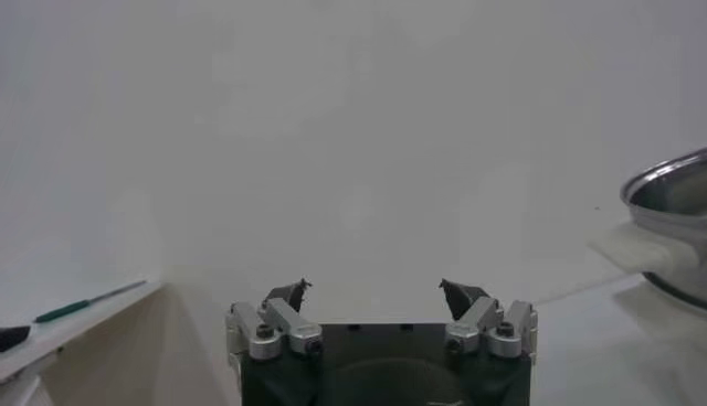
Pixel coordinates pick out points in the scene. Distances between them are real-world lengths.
The distance separating point (266, 168) and point (137, 365) is roughly 18.3 inches.
Along the camera's viewing axis, point (266, 168) is 24.2 inches out.
As the crow flies, point (412, 96) to point (650, 192) is 13.6 inches.
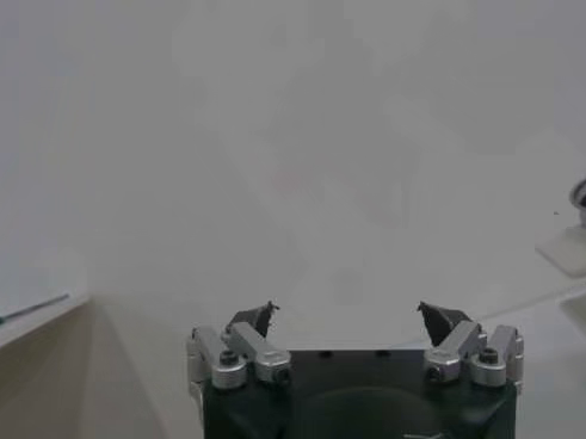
The distance separating point (216, 203) and point (485, 260) is roughly 17.3 inches.
Along the camera's viewing axis, point (105, 372) is 27.7 inches out.
As the crow flies, point (344, 228) to point (213, 296) is 9.6 inches.
